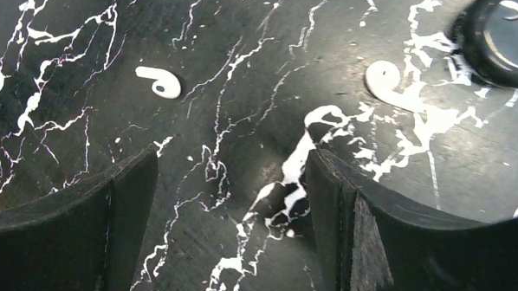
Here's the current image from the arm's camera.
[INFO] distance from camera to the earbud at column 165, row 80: 19.7 centimeters
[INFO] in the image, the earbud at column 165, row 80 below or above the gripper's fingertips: above
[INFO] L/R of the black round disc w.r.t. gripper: right
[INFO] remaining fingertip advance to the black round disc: 3.9 centimeters
